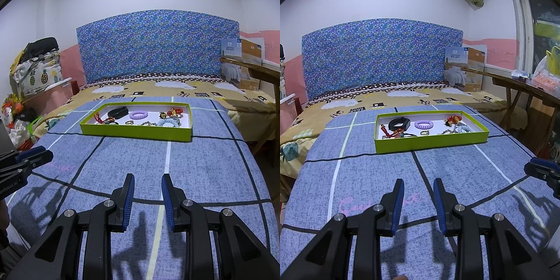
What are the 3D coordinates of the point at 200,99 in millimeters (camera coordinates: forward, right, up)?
(471, 235, 161)

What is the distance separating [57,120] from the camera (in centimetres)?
70.0

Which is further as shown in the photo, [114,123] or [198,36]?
[198,36]

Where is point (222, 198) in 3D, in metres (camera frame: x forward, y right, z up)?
(0.151, 0.118, -0.084)

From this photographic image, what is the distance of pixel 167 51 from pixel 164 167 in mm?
1451

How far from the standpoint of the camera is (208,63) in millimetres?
1201

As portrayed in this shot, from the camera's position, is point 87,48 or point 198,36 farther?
point 87,48

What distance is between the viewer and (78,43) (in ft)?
3.959

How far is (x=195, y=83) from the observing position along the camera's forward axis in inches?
40.87

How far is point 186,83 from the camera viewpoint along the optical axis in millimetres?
1077

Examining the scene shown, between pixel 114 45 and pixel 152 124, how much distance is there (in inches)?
55.92

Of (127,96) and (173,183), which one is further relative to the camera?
(127,96)

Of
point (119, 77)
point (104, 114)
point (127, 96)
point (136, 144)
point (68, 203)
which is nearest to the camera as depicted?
point (68, 203)

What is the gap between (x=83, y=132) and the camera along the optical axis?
0.337 m

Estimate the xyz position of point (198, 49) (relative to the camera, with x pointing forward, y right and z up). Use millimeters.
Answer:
(1127, 635, 1025)

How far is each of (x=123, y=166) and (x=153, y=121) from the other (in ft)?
0.552

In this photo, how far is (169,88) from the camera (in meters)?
0.926

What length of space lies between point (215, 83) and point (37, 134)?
1.591 metres

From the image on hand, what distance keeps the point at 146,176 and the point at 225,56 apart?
60.63 inches

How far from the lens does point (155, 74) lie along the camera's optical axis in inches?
53.67

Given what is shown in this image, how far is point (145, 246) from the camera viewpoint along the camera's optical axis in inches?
4.60

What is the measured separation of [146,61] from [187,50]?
491mm

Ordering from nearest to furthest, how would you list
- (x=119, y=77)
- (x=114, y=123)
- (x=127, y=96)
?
1. (x=114, y=123)
2. (x=127, y=96)
3. (x=119, y=77)
